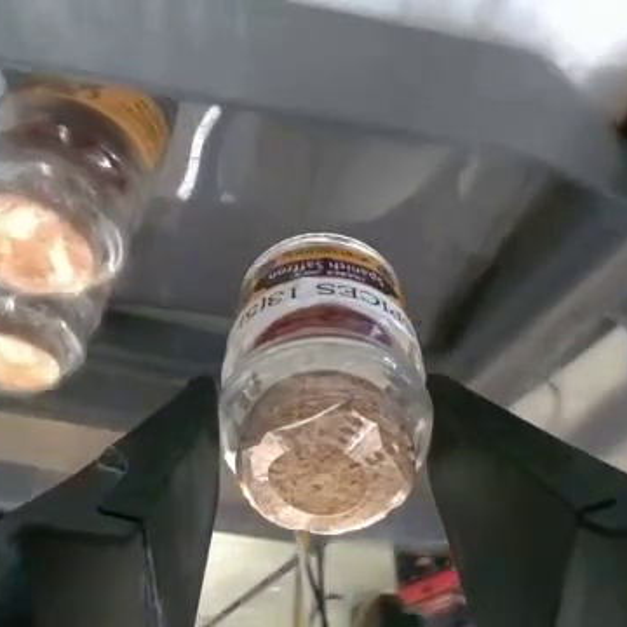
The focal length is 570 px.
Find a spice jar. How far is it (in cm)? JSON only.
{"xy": [326, 410], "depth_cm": 8.5}
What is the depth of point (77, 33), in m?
0.107
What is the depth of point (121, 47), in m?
0.109
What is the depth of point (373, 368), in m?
0.090
